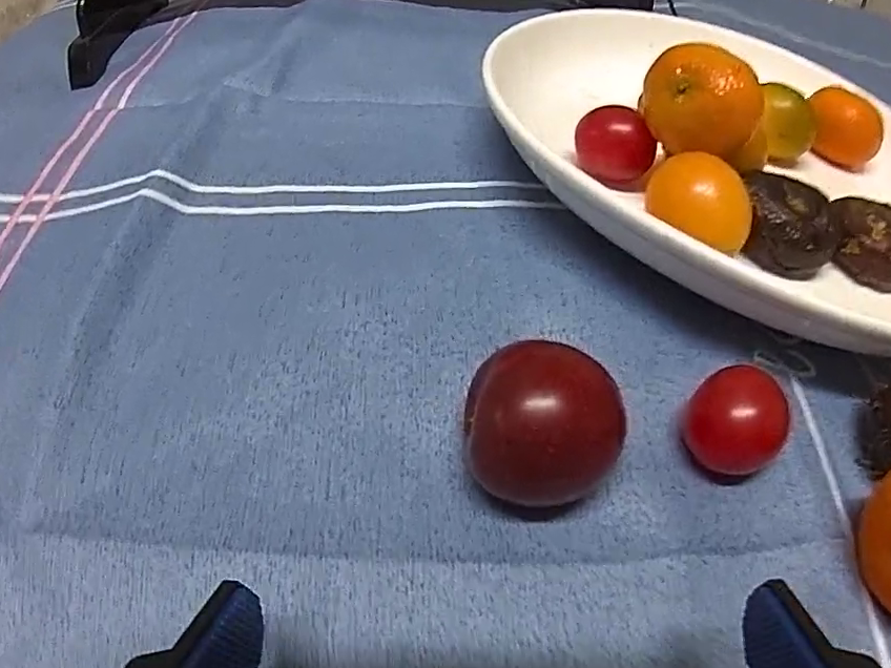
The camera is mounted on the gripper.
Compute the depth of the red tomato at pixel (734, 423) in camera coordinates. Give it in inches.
6.1
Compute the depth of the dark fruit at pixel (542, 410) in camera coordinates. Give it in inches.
5.3
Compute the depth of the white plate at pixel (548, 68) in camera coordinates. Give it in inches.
10.6
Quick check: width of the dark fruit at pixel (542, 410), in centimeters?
3.6
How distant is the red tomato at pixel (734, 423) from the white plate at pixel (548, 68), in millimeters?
203
